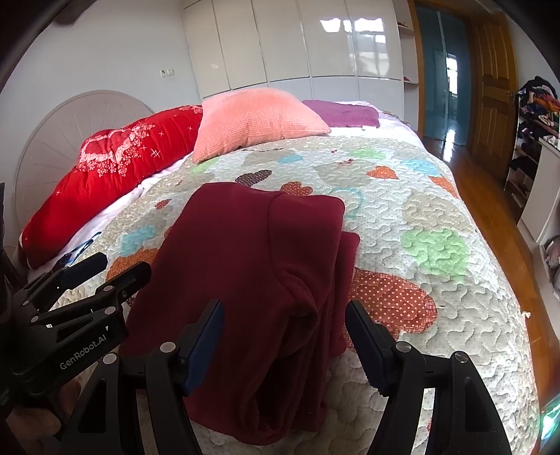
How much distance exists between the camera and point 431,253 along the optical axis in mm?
211

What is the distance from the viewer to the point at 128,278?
12.5 cm

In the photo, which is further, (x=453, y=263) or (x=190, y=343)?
(x=453, y=263)

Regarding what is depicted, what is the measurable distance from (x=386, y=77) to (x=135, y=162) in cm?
200.8

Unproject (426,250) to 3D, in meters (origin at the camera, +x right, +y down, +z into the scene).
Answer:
(0.173, 0.003, 0.216)

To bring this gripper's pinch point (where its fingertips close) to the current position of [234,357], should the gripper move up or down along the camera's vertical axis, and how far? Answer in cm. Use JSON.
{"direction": "down", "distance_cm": 2.8}

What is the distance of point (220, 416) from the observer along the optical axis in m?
0.09

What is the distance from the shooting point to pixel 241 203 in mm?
229

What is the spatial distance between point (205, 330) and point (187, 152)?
2.604 ft

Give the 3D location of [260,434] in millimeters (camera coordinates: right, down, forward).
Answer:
(-12, 107, 90)

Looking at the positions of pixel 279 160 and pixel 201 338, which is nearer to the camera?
pixel 201 338

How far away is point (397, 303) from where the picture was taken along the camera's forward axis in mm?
176

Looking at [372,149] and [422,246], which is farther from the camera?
[372,149]

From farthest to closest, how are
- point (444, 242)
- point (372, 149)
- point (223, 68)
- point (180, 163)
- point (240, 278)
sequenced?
1. point (223, 68)
2. point (180, 163)
3. point (372, 149)
4. point (444, 242)
5. point (240, 278)

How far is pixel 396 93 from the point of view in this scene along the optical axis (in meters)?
1.38

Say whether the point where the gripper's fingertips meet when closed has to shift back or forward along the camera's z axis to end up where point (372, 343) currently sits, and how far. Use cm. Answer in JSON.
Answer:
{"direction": "back", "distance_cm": 5.2}

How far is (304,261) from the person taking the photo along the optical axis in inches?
6.39

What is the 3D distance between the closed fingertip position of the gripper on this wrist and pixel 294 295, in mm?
11

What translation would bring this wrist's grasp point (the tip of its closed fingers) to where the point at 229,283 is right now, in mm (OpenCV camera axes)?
(-41, -9, 32)

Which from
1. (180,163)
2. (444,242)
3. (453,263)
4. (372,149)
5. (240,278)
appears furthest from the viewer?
(180,163)

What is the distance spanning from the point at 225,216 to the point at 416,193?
0.980 feet

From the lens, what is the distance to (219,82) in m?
1.72

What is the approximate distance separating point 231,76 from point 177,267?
234.2 centimetres

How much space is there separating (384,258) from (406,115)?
2.49 metres

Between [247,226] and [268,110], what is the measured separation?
19.31 inches

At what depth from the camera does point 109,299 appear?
0.323 feet

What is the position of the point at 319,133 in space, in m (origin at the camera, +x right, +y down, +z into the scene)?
(0.112, -0.337, 0.567)
